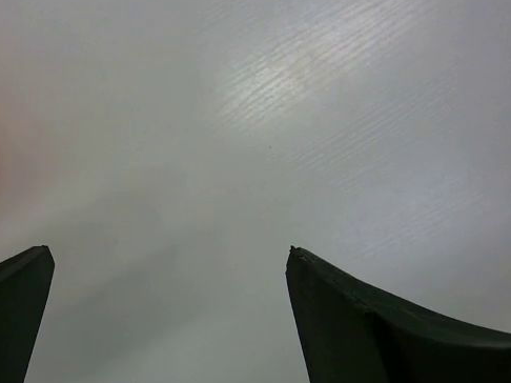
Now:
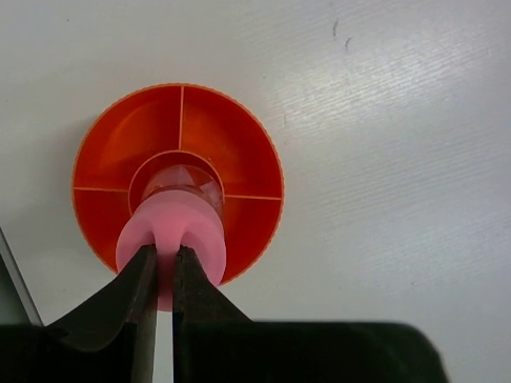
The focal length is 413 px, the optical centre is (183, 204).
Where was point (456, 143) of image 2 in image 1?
[193, 55]
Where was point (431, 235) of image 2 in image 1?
[197, 161]
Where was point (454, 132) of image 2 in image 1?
[187, 43]
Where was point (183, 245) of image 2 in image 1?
moved
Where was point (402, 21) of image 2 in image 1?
out of view
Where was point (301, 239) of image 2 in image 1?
[58, 194]
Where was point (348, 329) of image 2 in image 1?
on the gripper
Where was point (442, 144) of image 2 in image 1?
[177, 60]
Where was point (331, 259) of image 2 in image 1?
[97, 209]
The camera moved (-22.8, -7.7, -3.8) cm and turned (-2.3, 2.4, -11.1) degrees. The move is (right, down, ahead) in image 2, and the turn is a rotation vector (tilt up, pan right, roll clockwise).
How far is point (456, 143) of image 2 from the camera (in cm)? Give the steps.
In image 1: (193, 55)
Lens distortion: small
Corrected for the turn = (193, 55) rotated by (2.3, -2.4, 11.1) degrees = (206, 39)
Disparity in x = 206 - 456 = -250 px
Pixels from centre = 206 - 183 = 23 px
Depth = (focal length * move right - pixels from centre * move ahead) / disparity = (413 * (-22.8) - 23 * (-3.8)) / (-250) = (-9416.4 - (-87.4)) / (-250) = -9329 / (-250) = 37.3 cm
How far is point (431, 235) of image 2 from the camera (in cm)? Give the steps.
In image 1: (197, 161)
Lens distortion: small
Corrected for the turn = (197, 161) rotated by (2.3, -2.4, 11.1) degrees = (189, 146)
Disparity in x = 189 - 431 = -242 px
Pixels from centre = 189 - 183 = 6 px
Depth = (focal length * move right - pixels from centre * move ahead) / disparity = (413 * (-22.8) - 6 * (-3.8)) / (-242) = (-9416.4 - (-22.8)) / (-242) = -9393.6 / (-242) = 38.8 cm
